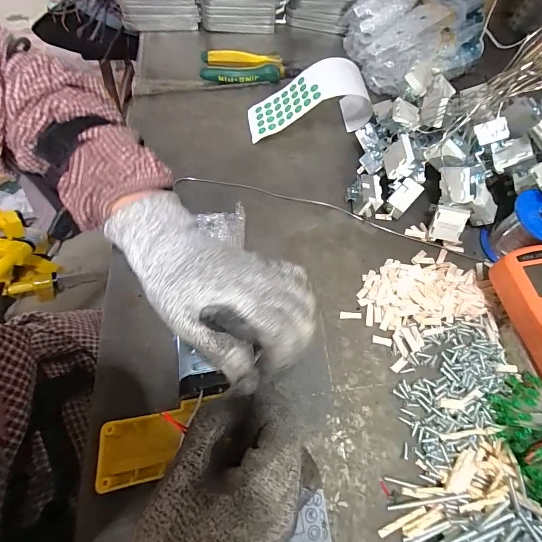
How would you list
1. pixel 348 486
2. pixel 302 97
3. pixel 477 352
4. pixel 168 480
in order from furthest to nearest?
pixel 302 97 → pixel 477 352 → pixel 348 486 → pixel 168 480

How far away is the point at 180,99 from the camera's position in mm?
431

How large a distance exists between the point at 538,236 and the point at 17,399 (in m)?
0.485

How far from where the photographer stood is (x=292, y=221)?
0.359 metres

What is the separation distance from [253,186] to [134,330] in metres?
0.192

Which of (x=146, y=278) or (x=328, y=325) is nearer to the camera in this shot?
(x=146, y=278)

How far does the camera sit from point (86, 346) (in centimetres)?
46.1

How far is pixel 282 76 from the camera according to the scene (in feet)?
1.459

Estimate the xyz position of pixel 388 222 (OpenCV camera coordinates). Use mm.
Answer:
(132, -55, 359)

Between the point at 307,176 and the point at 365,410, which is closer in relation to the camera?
the point at 365,410

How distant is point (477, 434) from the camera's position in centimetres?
26.6

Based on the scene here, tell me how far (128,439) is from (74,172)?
0.690 feet

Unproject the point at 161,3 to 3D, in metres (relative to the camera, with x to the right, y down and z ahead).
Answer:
(-0.155, -0.382, 0.462)

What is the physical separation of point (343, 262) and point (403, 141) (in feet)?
0.444

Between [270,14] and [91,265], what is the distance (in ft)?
3.409

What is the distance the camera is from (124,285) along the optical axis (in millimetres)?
336

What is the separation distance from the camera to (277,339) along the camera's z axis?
0.683ft

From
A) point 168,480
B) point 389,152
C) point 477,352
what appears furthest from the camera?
point 389,152

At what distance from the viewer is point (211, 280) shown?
22.3 cm

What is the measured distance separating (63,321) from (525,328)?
515 mm

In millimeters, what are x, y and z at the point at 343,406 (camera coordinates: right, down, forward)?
(63, 114, 293)

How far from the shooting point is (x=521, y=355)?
0.278 meters

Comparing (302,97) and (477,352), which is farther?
(302,97)
